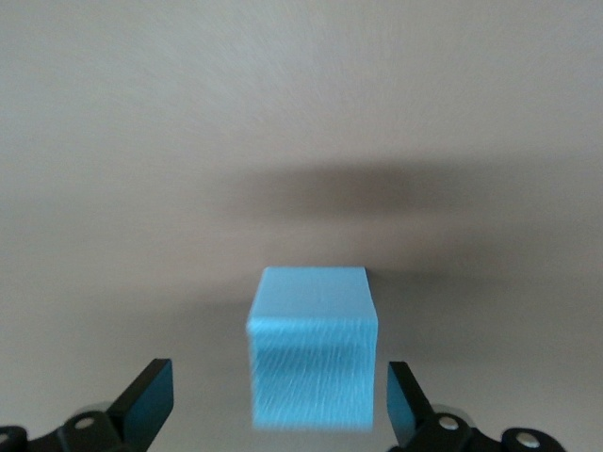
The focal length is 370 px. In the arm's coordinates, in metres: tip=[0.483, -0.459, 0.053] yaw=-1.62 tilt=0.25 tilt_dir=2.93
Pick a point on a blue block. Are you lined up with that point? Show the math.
Blue block: at (313, 315)
Spot straight below the gripper: (282, 358)
Gap right in the picture ≈ 0.014 m
Gap up in the picture ≈ 0.019 m
Picture right, in the arm's axes = (cos(yaw), sin(yaw)) = (cos(-1.62), sin(-1.62)) = (-0.049, -0.999)
Picture up, in the arm's axes = (-sin(yaw), cos(yaw)) = (0.999, -0.049)
Move = gap right × picture right + gap up × picture up = 0.014 × (-0.049, -0.999) + 0.019 × (0.999, -0.049) = (0.018, -0.015) m
New position = tip + move = (0.483, -0.459) + (0.018, -0.015) = (0.501, -0.474) m
Distance to move = √(0.018² + (-0.015)²) = 0.023 m
Lined up (within 0.02 m)? 0.023 ≥ 0.02, so no
